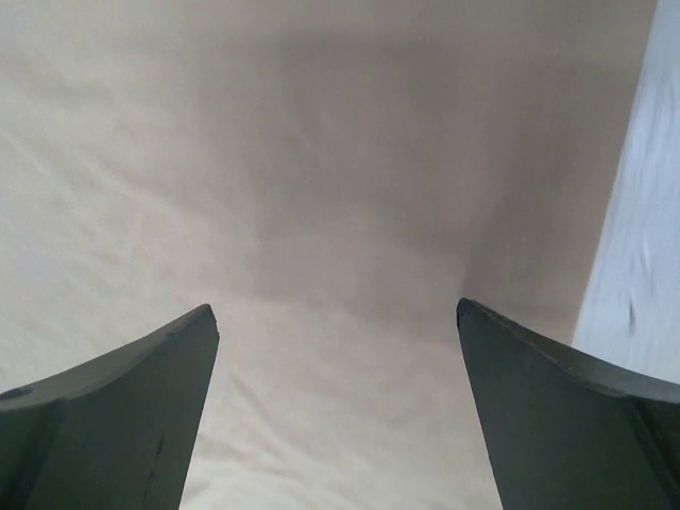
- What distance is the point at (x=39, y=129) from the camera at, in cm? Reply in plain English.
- In this image, the depth of the point at (x=39, y=129) is roughly 19.0 cm.
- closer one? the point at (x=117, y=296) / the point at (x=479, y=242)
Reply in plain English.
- From the camera's viewpoint, the closer of the point at (x=117, y=296) and the point at (x=479, y=242) is the point at (x=479, y=242).
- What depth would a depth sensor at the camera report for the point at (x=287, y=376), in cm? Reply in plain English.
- In camera coordinates, the point at (x=287, y=376) has a depth of 21.4 cm.
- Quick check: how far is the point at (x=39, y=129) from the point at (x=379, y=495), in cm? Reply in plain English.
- The straight-line distance between the point at (x=39, y=129) and the point at (x=379, y=495) is 25.9 cm.
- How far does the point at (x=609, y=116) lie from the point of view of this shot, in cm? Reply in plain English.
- In camera coordinates, the point at (x=609, y=116) has a depth of 12.1 cm.
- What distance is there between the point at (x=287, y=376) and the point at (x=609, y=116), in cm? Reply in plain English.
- The distance of the point at (x=287, y=376) from the point at (x=609, y=116) is about 17.5 cm.
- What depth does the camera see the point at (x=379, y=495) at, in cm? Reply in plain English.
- The point at (x=379, y=495) appears at a camera distance of 23.7 cm.
